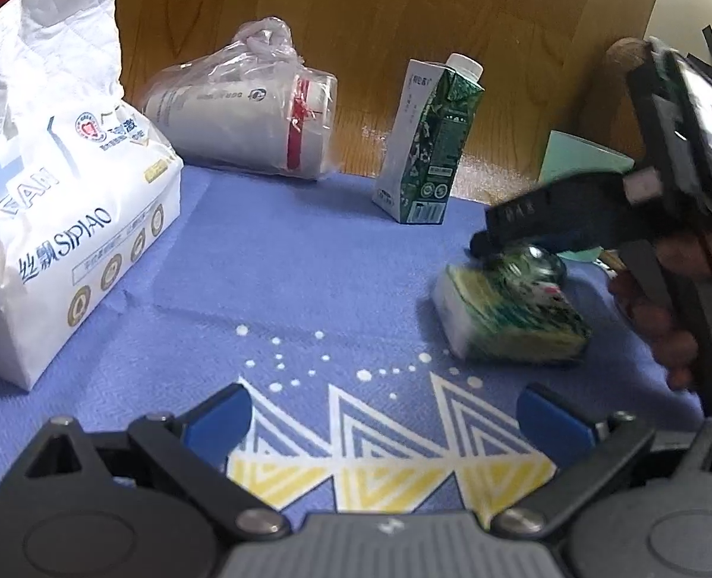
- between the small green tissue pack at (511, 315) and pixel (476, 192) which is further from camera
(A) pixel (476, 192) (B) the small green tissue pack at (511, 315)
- (A)
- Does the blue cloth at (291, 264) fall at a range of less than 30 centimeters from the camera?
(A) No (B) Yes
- (B)
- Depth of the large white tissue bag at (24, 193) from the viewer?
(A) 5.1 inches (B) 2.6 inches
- (A)
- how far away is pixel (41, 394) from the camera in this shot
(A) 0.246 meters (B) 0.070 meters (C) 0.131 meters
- (C)
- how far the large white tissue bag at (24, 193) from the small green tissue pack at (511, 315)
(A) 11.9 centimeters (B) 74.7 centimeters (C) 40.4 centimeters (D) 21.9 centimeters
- (D)
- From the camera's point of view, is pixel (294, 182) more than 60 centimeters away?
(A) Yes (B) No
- (B)
